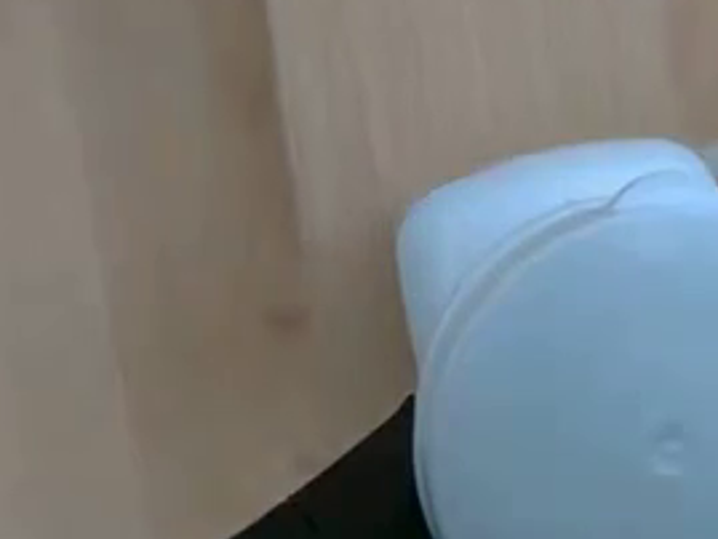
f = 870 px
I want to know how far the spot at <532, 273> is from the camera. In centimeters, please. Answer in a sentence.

From the viewpoint of this photo, the spot at <532, 273> is 7.0 cm away.

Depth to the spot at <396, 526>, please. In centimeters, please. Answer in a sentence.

The camera is separated from the spot at <396, 526> by 7.2 cm.

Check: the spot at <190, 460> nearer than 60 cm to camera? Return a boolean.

True

